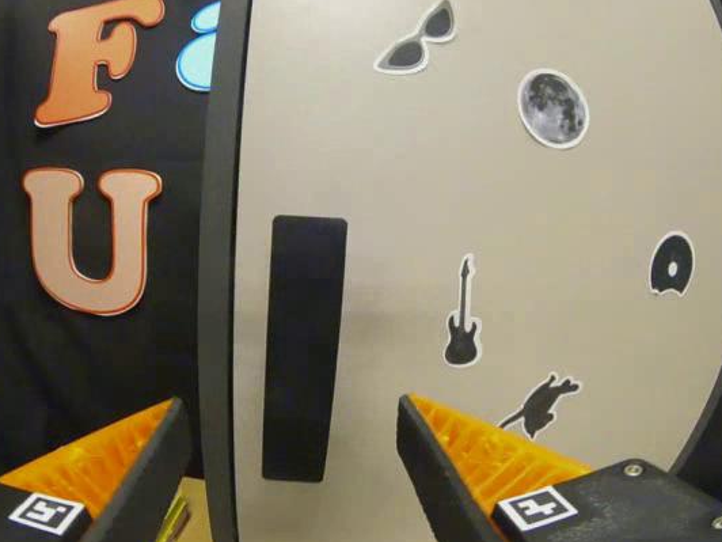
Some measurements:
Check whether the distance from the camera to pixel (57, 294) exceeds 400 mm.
yes
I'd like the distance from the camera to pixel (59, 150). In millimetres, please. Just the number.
687
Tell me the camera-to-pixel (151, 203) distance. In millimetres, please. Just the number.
714
